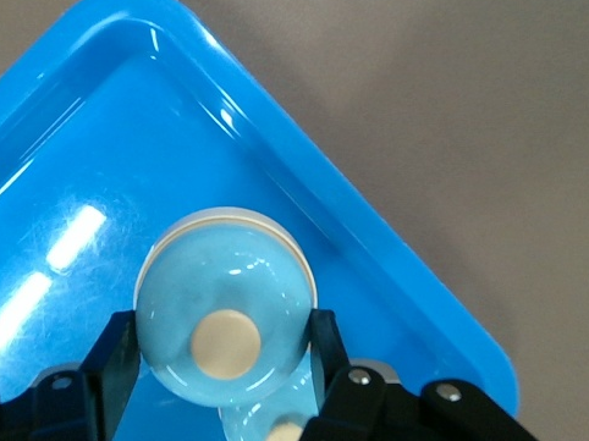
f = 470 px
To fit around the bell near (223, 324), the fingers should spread 2.2 in.
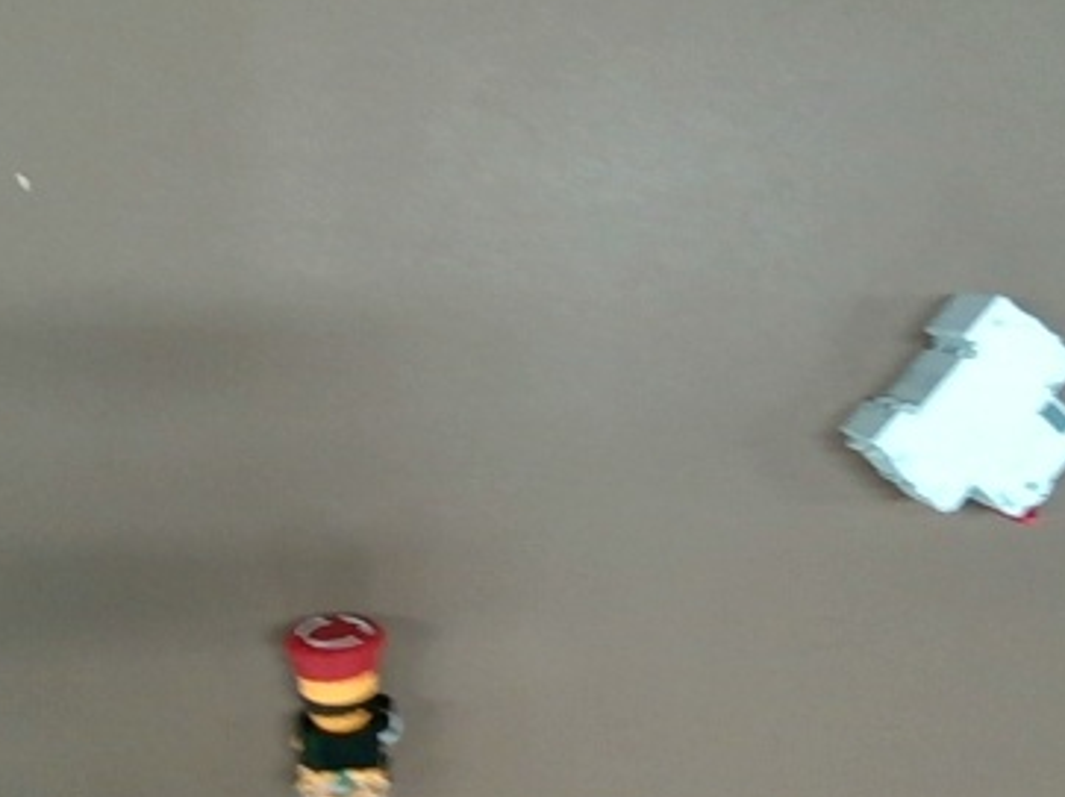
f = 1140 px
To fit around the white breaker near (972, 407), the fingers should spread 2.8 in.
